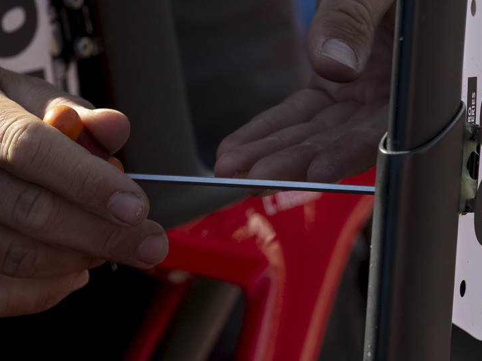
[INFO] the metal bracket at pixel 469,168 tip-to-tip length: 0.039m.
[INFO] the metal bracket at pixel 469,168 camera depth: 0.453m.
